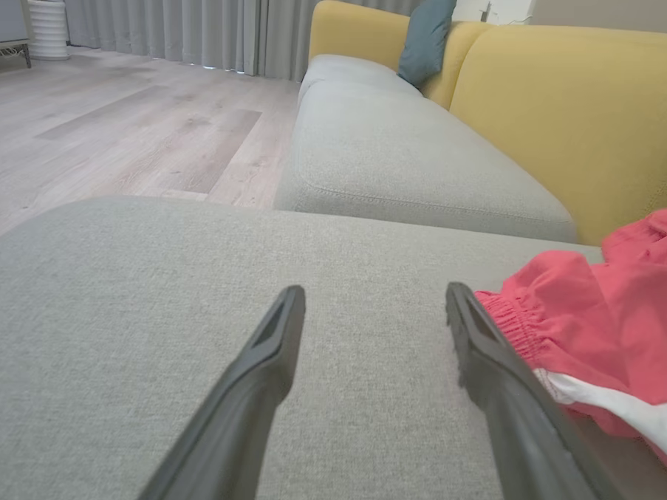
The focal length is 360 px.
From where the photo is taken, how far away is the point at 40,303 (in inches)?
10.02

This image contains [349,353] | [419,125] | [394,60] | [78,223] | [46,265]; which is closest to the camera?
[349,353]

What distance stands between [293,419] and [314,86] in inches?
54.91

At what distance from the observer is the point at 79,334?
0.765ft

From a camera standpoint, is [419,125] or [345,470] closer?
[345,470]

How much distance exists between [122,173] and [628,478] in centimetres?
146.9

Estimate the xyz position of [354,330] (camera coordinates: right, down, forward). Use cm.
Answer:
(1.5, 5.6, 25.0)

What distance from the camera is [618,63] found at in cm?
64.7

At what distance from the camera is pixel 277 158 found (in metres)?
1.624

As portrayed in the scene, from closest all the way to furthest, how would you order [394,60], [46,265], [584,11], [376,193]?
[46,265], [376,193], [584,11], [394,60]

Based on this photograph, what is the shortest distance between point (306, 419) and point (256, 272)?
13.8 cm

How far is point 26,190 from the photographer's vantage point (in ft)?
3.644

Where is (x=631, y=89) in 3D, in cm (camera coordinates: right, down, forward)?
(54.0, -29.4, 59.6)

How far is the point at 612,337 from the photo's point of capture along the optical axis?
7.24 inches

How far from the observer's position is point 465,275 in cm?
32.6

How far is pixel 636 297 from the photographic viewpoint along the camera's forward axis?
0.714 ft

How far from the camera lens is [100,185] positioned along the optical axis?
3.923ft

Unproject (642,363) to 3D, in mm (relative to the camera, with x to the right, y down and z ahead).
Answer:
(180, 66, 186)

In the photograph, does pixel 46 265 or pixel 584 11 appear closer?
pixel 46 265

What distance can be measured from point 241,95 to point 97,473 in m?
2.764

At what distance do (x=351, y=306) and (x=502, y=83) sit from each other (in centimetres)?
110.3

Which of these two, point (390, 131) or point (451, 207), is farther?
point (390, 131)

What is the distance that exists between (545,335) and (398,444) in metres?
0.097
